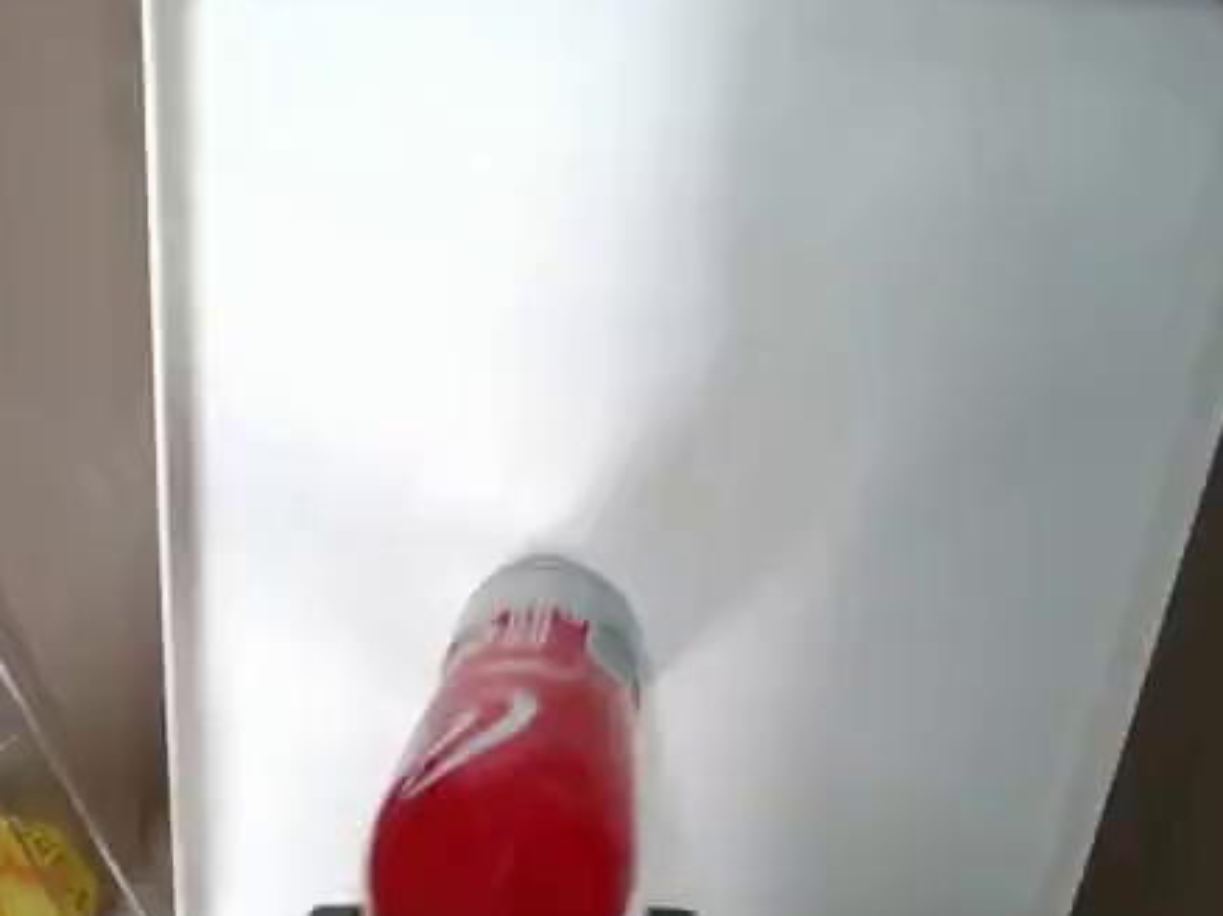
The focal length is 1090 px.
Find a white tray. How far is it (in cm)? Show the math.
Position in the image: (922, 347)
Opposite edges: (163, 505), (1196, 505)
Span in pixels = 1196 - 163 = 1033 px
True span: about 27.5 cm
Distance = focal length * true span / span in pixels = 1090 * 27.5 / 1033 = 29.0 cm
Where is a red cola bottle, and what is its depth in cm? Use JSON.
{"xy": [506, 822], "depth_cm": 17.2}
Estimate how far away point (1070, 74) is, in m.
0.244
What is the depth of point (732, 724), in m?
0.309
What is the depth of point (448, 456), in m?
0.289
